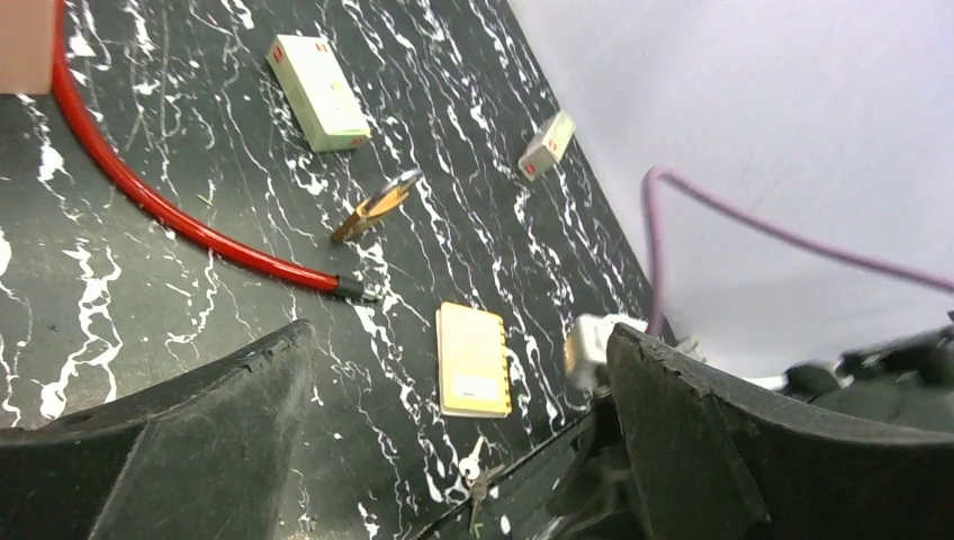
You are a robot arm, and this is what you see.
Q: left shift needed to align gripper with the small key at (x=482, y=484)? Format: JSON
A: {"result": false}
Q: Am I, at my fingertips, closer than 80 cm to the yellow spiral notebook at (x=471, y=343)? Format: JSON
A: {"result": true}
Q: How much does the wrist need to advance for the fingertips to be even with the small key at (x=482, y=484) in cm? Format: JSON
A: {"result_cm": 5.3}
